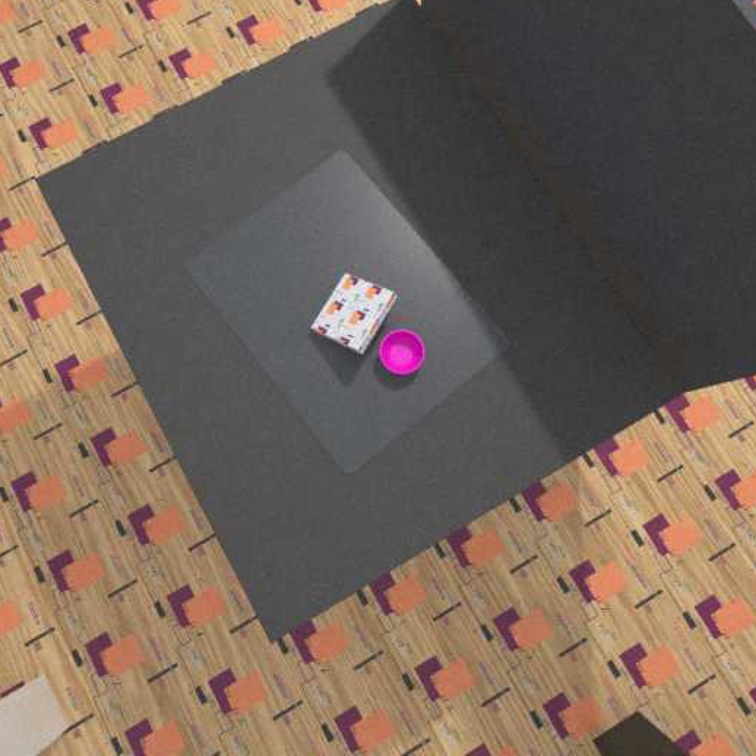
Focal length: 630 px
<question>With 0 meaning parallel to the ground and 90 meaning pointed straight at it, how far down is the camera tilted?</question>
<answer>82°.</answer>
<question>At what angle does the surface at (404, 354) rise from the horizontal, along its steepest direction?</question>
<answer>2°.</answer>
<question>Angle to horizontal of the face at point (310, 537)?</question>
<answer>0°.</answer>
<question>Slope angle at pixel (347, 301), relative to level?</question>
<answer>29°.</answer>
